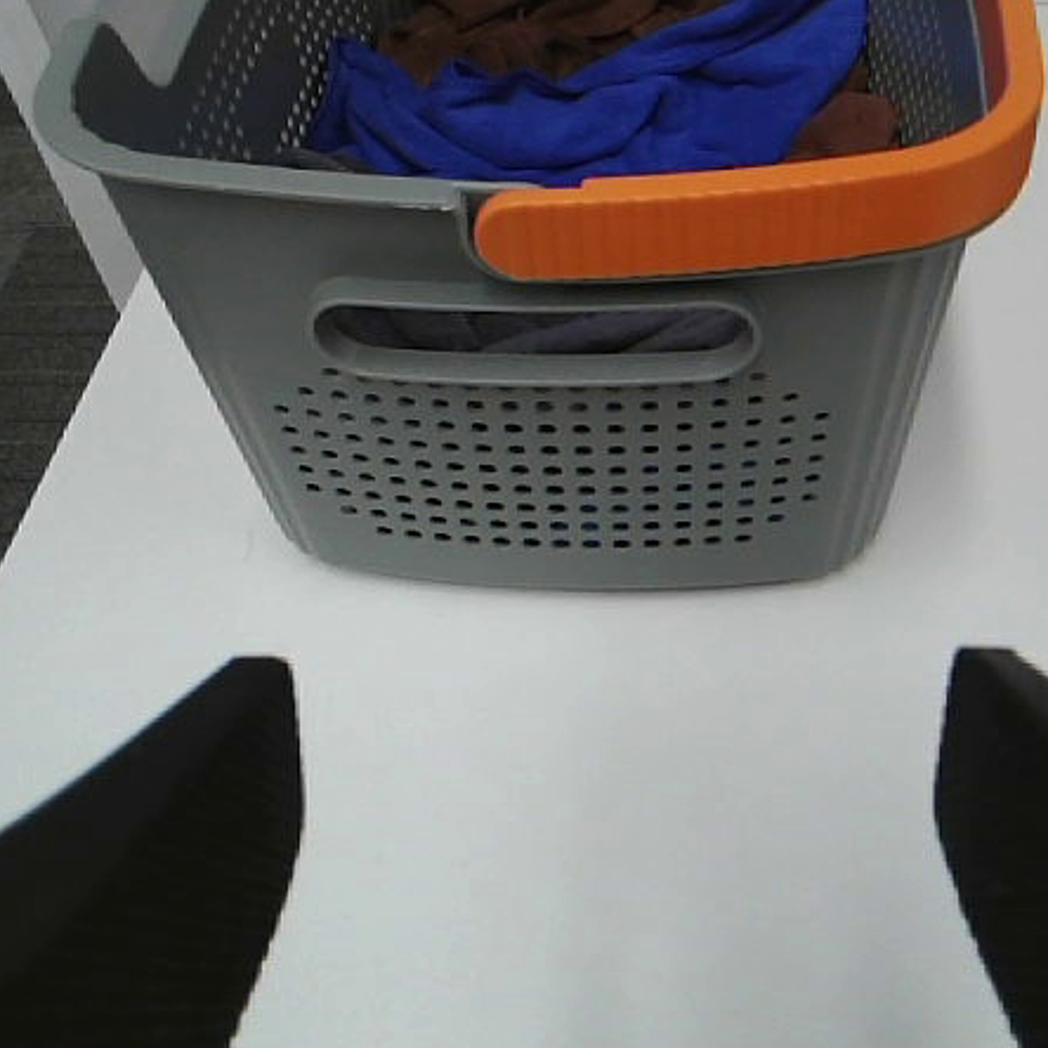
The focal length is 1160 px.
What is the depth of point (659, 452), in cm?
35.2
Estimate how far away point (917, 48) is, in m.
0.443
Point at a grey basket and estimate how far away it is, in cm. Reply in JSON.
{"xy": [739, 463], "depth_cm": 35.8}
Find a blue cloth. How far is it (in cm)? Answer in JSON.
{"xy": [723, 86], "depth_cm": 53.6}
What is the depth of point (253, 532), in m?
0.450
